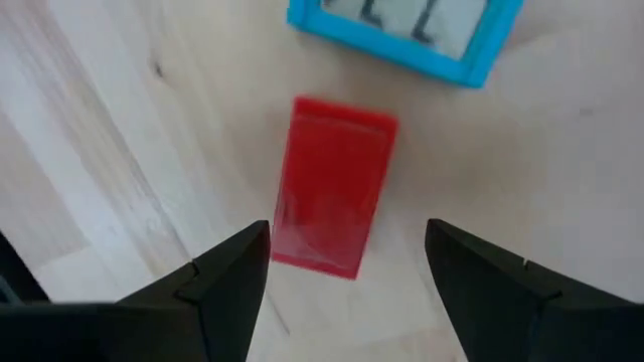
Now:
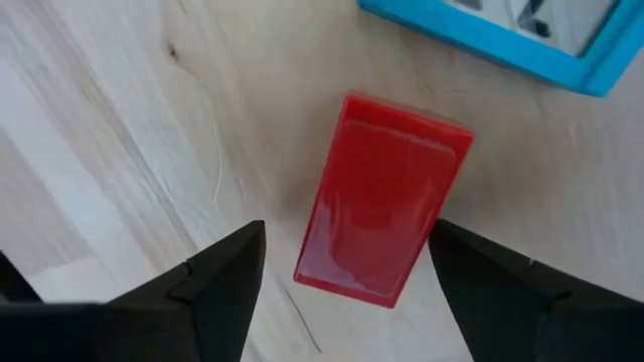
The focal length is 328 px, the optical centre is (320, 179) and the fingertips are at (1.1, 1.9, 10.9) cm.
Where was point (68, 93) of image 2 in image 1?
[74, 104]
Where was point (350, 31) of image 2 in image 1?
[293, 47]
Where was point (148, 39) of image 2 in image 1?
[138, 59]
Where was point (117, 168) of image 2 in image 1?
[114, 171]
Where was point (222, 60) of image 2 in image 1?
[196, 75]
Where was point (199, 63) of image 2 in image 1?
[179, 78]
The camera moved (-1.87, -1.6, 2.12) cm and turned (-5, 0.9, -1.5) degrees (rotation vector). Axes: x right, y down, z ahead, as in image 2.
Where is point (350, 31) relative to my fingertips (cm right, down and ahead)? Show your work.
Match in image 1: (293, 47)
Lens distortion: small
Corrected for the turn = (293, 47) rotated by (5, -0.9, 1.5) degrees = (291, 11)
Parallax in x = 291 − 350 = -59 px
Pixels from centre = 291 − 320 = -29 px
Depth = (focal length × move right − pixels from centre × move ahead) / parallax = (328 × (-1.87) − (-29) × 2.12) / (-59) = (-613.36 − (-61.48)) / (-59) = -551.88 / (-59) = 9.4 cm
Right of the camera = (x − centre x) × depth / focal length = (350 − 320) × 9.4 / 328 = 0.9 cm
Down from the camera = (y − centre y) × depth / focal length = (31 − 179) × 9.4 / 328 = -4.2 cm
Offset = (right, down, depth) − fingertips = (0.9, -4.2, 9.4) − (1.1, 1.9, 10.9) = (-0.2, -6.1, -1.5) cm
Between the fingers? no
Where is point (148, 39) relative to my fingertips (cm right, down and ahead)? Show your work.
Match in image 1: (138, 59)
Lens distortion: small
Corrected for the turn = (138, 59) rotated by (5, -0.9, 1.5) degrees = (128, 19)
Parallax in x = 128 − 148 = -20 px
Pixels from centre = 128 − 320 = -192 px
Depth = (focal length × move right − pixels from centre × move ahead) / parallax = (328 × (-1.87) − (-192) × 2.12) / (-20) = (-613.36 − (-407.04)) / (-20) = -206.32 / (-20) = 10.3 cm
Right of the camera = (x − centre x) × depth / focal length = (148 − 320) × 10.3 / 328 = -5.4 cm
Down from the camera = (y − centre y) × depth / focal length = (39 − 179) × 10.3 / 328 = -4.4 cm
Offset = (right, down, depth) − fingertips = (-5.4, -4.4, 10.3) − (1.1, 1.9, 10.9) = (-6.5, -6.3, -0.6) cm
Between the fingers? no
